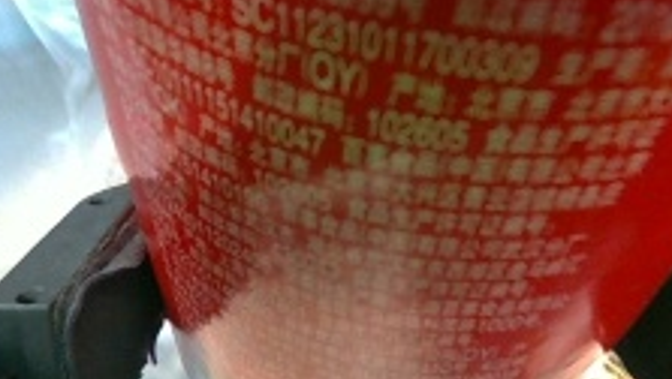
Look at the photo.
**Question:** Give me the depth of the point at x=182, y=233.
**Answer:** Roughly 6.0 cm

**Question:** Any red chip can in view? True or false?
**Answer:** True

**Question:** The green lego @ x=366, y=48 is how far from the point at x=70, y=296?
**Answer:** Not visible

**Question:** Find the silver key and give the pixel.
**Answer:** Can't see any silver key

